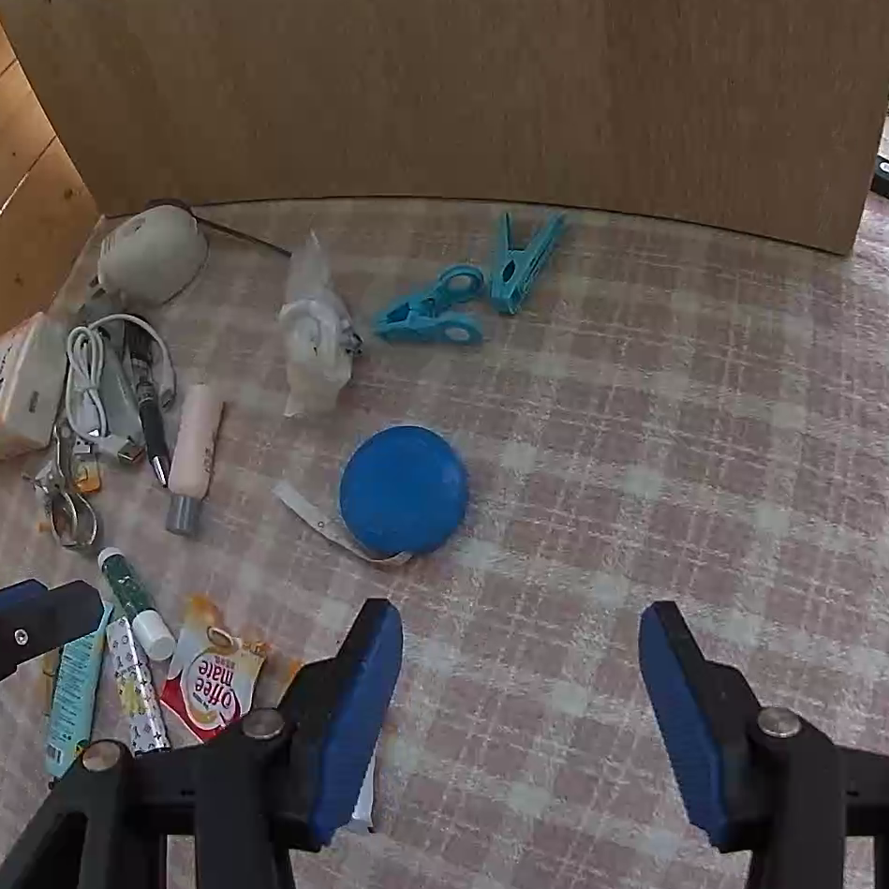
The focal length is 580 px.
[INFO] the blue round tape measure located at 403,490 distance to camera: 0.204 m.
[INFO] width of the blue round tape measure located at 403,490: 0.050 m.
[INFO] depth of the wooden board located at 443,26: 0.182 m.
